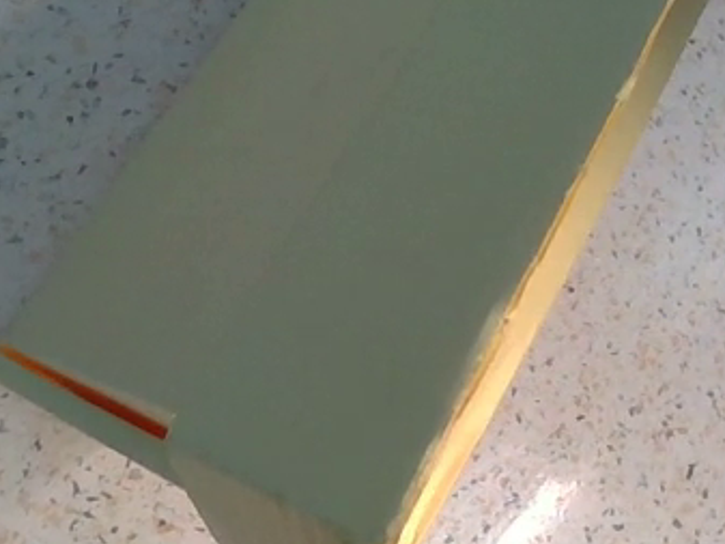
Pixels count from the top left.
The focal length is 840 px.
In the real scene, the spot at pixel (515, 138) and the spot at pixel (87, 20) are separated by 0.17 meters, point to point.
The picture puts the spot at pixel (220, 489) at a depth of 0.10 meters.
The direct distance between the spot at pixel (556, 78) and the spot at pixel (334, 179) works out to 0.03 meters.
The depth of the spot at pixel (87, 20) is 0.23 meters.
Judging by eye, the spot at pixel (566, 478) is 0.26 meters from the camera.
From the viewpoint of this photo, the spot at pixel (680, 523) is 0.27 meters away.
